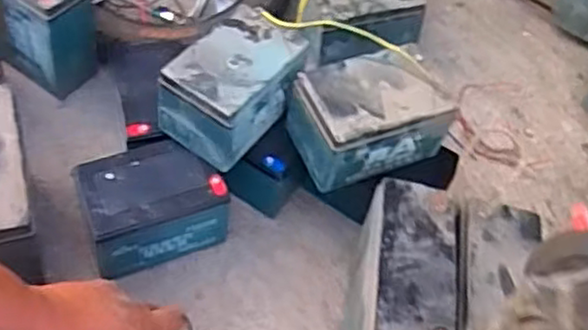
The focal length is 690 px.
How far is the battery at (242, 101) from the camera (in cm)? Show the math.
Edge pixels: (297, 32), (185, 149)
Actual size ≈ 18.3 cm
Size in the image = √((297 - 185)² + (149 - 32)²) = 162 px
Distance from the camera = focal length · actual size / size in the image = 690 · 18.3 / 162 = 77.9 cm
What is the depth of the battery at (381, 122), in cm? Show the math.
Edge pixels: (296, 152), (452, 101)
Actual size ≈ 18.1 cm
Size in the image = √((452 - 296)² + (152 - 101)²) = 164 px
Distance from the camera = focal length · actual size / size in the image = 690 · 18.1 / 164 = 76.2 cm
